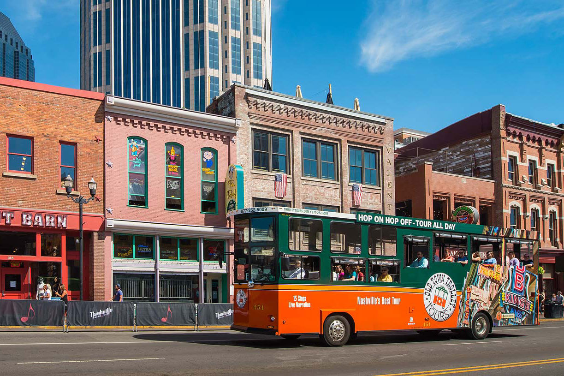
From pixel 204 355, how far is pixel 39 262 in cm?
1352

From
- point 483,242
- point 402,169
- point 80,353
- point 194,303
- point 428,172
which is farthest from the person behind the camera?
point 402,169

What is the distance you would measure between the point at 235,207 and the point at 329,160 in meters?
7.38

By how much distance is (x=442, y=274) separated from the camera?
1766 centimetres

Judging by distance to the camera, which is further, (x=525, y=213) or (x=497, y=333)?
(x=525, y=213)

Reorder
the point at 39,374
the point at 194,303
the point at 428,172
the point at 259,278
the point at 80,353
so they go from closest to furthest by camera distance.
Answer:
the point at 39,374 → the point at 80,353 → the point at 259,278 → the point at 194,303 → the point at 428,172

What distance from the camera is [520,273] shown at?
1969cm

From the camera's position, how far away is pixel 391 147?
1342 inches

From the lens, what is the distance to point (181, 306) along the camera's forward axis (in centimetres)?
2228

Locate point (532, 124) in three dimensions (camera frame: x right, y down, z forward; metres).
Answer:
(17.63, -4.44, 41.47)

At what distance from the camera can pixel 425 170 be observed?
119 feet

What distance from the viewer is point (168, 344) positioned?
15.0m

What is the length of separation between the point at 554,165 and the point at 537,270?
2578cm

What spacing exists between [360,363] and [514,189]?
103 feet

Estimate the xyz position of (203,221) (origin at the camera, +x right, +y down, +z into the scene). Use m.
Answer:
(-3.64, 1.55, 27.23)

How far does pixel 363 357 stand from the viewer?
1333cm

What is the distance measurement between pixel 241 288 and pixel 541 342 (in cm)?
906

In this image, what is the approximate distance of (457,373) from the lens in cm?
1134

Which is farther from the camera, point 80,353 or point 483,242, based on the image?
point 483,242

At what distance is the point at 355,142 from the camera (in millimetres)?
32719

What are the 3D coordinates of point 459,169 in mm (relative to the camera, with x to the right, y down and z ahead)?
(12761, -1326, 42406)

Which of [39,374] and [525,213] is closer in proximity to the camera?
[39,374]

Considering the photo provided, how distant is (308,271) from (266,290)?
118 centimetres
